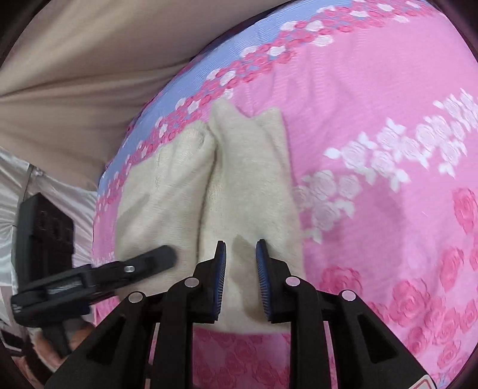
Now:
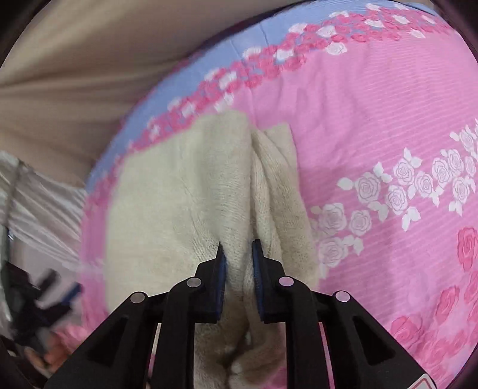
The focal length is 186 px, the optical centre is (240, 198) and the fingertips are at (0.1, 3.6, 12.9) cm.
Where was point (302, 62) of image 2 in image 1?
[292, 55]
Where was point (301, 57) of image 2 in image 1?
[291, 51]
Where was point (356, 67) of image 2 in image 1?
[342, 54]
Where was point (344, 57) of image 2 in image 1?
[330, 47]
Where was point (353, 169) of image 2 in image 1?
[339, 140]
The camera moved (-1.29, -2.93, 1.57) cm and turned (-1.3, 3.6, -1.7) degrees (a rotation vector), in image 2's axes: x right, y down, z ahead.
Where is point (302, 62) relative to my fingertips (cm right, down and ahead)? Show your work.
In image 1: (292, 55)
Lens distortion: large, but it has little effect on this depth
Corrected for the turn = (292, 55) rotated by (1.3, -3.6, 1.7) degrees = (285, 52)
Shift in x = 285 − 302 = -17 px
Pixels from centre = 285 − 240 = 45 px
Depth = (focal length × move right − pixels from centre × move ahead) / shift = (186 × (-1.29) − 45 × 1.57) / (-17) = (-239.94 − 70.65) / (-17) = -310.59 / (-17) = 18.3 cm
Right of the camera ≈ 8.0 cm
Down from the camera ≈ -17.7 cm
Offset = (right, down, depth) − fingertips = (8.0, -17.7, 18.3) − (0.1, 3.6, 12.9) = (7.9, -21.3, 5.4) cm
Between the fingers? no
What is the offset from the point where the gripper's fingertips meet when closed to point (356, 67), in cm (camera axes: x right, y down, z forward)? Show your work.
In image 1: (342, 54)
Lens distortion: too large to triangulate
Estimated depth ≈ 14.5 cm
Right of the camera ≈ 13.8 cm
Down from the camera ≈ -15.5 cm
Offset = (right, down, depth) − fingertips = (13.8, -15.5, 14.5) − (0.1, 3.6, 12.9) = (13.7, -19.1, 1.6) cm
Between the fingers? no
